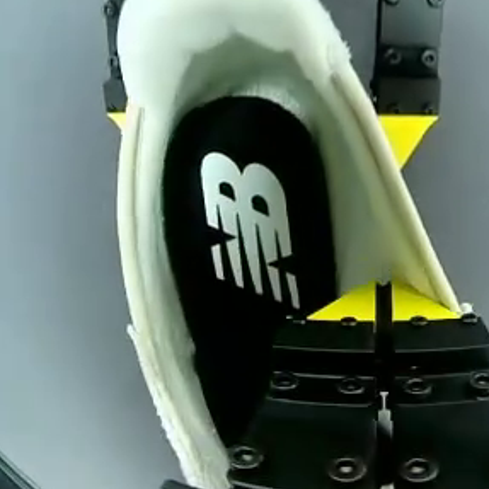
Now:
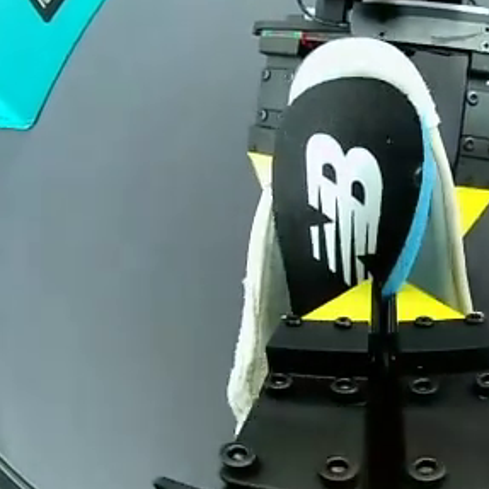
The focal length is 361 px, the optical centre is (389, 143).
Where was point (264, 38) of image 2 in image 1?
out of view
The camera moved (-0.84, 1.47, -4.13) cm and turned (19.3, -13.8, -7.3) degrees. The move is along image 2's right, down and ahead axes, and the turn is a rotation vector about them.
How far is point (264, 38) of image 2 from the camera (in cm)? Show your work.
Same point in image 1: out of view, so can't triangulate
Estimated depth ≈ 16.9 cm
